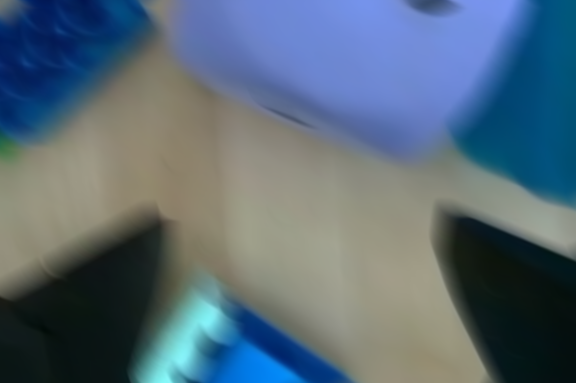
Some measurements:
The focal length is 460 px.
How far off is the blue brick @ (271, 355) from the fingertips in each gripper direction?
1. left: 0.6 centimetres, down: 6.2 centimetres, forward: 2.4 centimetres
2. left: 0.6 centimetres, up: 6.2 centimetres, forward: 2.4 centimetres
1
